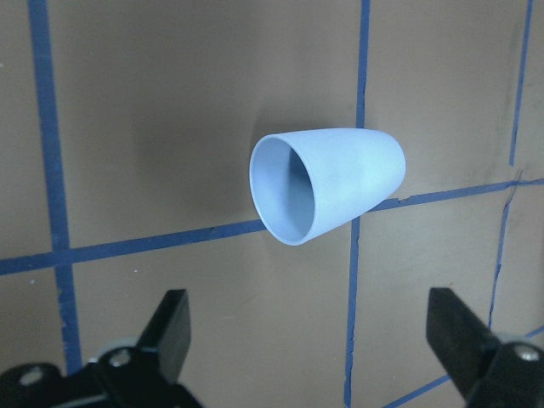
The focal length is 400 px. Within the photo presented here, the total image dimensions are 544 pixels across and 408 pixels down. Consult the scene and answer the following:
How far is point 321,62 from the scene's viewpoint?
32.4 cm

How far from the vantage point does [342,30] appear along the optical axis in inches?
12.93

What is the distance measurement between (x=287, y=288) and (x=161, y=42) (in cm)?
21.7

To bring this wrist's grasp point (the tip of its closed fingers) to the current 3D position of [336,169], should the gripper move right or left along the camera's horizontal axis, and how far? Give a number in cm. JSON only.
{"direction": "right", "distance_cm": 2.6}

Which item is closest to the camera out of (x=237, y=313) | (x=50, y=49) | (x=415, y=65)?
(x=50, y=49)

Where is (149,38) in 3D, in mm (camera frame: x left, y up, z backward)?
(84, 106, -256)

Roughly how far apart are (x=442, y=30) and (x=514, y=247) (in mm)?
307

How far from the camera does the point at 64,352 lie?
0.26 m

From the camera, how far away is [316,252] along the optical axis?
0.36 m

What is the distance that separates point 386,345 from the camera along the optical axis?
0.43 m

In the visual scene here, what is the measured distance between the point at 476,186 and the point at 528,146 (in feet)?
0.35

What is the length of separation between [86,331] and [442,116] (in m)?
0.37

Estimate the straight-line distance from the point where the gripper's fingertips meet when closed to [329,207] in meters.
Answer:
0.10

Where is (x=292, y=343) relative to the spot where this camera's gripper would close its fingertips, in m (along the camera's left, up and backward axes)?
(-0.001, -0.090, -0.202)

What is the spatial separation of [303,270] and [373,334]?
0.409 ft

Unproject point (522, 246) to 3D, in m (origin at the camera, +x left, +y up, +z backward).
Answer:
(-0.327, -0.060, -0.533)

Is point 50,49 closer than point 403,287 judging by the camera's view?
Yes

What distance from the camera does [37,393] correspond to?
0.09 m

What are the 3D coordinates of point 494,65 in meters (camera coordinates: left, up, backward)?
(-0.236, 0.150, -0.435)

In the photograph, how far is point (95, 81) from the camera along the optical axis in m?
0.24

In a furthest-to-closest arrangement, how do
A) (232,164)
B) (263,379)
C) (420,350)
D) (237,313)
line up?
1. (420,350)
2. (263,379)
3. (237,313)
4. (232,164)

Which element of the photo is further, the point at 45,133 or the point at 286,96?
the point at 286,96

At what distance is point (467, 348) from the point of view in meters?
0.11

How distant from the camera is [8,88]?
224mm

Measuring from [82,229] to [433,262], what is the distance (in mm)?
355

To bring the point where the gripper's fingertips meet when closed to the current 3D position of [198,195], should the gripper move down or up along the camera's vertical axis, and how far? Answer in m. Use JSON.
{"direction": "up", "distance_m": 0.044}

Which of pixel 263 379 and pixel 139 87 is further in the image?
pixel 263 379
